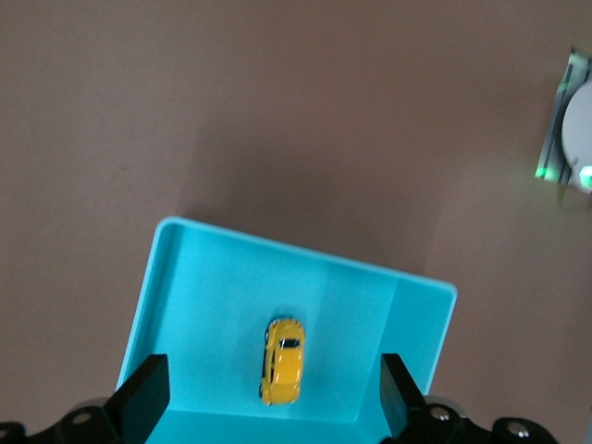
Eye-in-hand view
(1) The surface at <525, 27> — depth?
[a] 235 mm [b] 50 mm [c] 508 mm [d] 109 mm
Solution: [c] 508 mm
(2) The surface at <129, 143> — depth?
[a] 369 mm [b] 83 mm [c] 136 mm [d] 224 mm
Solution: [a] 369 mm
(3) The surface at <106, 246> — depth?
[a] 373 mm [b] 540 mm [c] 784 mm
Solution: [a] 373 mm
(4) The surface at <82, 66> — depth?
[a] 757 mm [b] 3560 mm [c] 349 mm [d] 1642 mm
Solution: [c] 349 mm
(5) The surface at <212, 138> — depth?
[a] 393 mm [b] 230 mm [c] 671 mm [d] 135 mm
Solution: [a] 393 mm
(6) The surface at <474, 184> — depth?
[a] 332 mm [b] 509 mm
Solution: [b] 509 mm
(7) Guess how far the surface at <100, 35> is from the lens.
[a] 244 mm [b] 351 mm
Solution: [b] 351 mm
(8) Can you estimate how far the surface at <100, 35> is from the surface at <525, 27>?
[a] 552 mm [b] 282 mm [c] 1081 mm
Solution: [a] 552 mm
